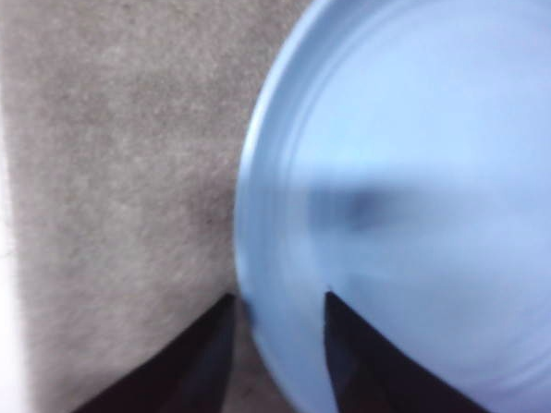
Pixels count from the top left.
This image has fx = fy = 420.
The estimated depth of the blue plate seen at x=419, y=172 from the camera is 15.0 centimeters.
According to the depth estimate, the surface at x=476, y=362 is 16.4 centimeters from the camera.
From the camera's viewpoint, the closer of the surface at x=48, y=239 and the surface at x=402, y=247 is the surface at x=48, y=239.
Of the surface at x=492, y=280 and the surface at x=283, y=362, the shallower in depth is the surface at x=283, y=362.
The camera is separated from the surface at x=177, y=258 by 14.1 centimeters.
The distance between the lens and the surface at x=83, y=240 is 13.3 centimeters.
